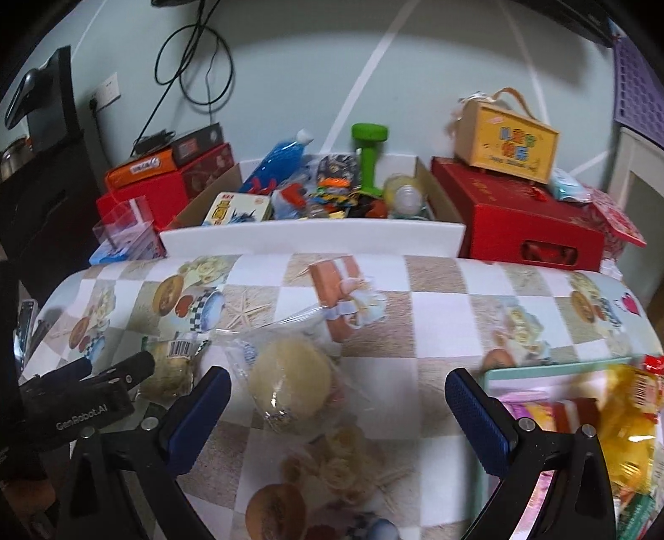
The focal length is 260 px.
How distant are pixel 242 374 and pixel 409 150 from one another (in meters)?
0.524

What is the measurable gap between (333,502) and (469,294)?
216 millimetres

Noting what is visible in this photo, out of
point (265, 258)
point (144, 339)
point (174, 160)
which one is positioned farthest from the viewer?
point (174, 160)

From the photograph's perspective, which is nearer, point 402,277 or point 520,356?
point 520,356

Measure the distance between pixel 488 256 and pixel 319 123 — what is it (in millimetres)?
417

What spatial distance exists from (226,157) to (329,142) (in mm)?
235

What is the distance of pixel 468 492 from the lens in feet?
0.344

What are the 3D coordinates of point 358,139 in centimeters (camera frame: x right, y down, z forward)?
(5.0, -25.2, 45.3)

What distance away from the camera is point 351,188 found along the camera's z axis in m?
0.472

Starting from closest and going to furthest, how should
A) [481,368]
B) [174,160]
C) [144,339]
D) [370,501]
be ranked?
[370,501] < [481,368] < [144,339] < [174,160]

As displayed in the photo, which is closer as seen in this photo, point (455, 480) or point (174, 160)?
point (455, 480)

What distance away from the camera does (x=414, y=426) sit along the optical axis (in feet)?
0.492

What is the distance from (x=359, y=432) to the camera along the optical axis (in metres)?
0.151

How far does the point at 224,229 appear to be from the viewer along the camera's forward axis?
11.75 inches

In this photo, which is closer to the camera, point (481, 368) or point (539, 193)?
point (481, 368)

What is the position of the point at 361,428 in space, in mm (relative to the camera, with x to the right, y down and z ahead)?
(20, 108, 153)

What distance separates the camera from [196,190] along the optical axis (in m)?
0.424

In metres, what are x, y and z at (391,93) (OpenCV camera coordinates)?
(0.118, -0.362, 0.428)

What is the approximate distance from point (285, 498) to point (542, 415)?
0.176m

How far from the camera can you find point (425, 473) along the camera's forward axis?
0.123m

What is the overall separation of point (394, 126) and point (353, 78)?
13.5 centimetres

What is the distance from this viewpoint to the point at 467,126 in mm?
391

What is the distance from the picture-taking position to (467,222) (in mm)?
334
